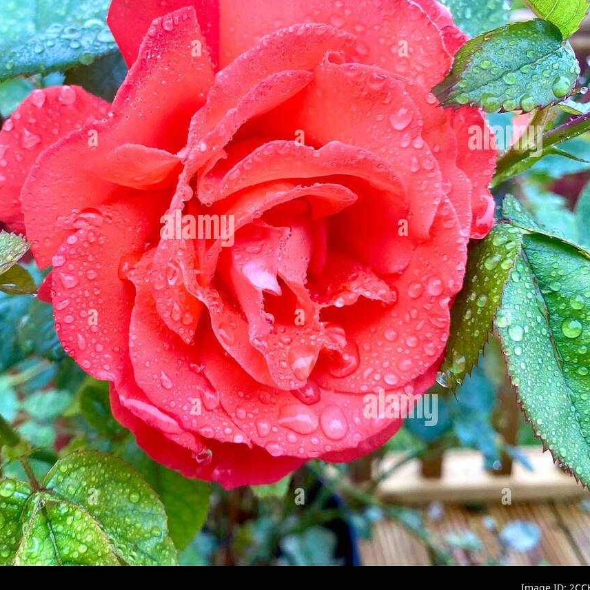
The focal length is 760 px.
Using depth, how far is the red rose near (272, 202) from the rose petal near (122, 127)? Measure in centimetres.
3.0

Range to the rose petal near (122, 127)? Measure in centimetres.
13.7

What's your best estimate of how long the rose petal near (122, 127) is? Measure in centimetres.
4.8

